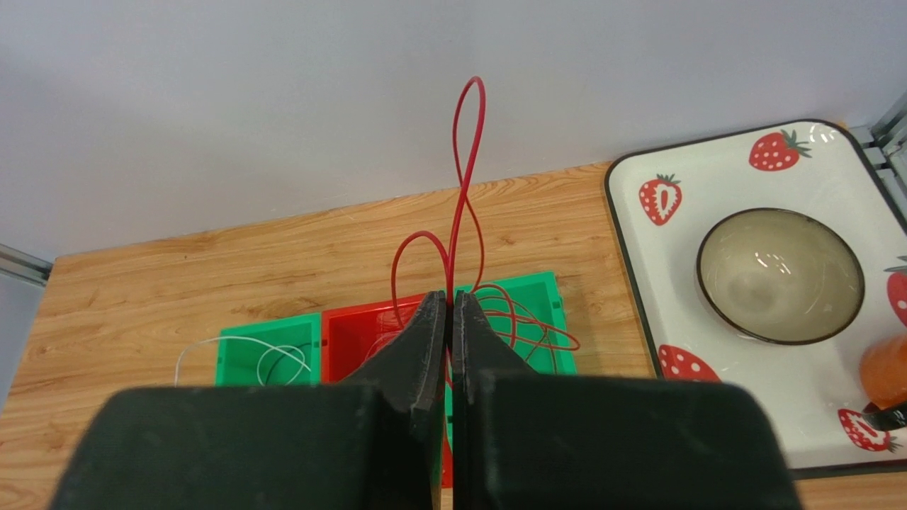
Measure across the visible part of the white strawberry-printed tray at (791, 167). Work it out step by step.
True size ≈ 36.0 cm
Edge pixels: (740, 133), (809, 476)
Size in pixels = √((809 - 740)² + (476 - 133)²) = 350 px
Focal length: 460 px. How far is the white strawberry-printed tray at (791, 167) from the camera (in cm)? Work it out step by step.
Depth = focal length × true size / size in pixels = 460 × 36.0 / 350 = 47.3 cm
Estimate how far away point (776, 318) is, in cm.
43.5
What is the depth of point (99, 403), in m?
0.59
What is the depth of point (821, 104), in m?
0.50
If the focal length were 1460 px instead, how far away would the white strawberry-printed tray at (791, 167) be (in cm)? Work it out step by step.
Depth = focal length × true size / size in pixels = 1460 × 36.0 / 350 = 150.2 cm
